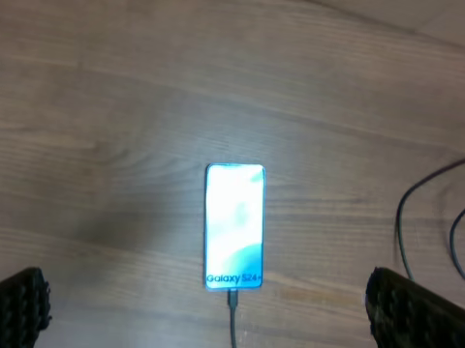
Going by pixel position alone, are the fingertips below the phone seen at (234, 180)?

yes

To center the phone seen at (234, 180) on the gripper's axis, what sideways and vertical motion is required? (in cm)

right 4.6 cm; down 11.1 cm

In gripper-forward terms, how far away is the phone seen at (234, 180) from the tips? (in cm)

28.6 cm

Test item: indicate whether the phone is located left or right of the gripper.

right

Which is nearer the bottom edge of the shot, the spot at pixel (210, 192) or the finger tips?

the finger tips

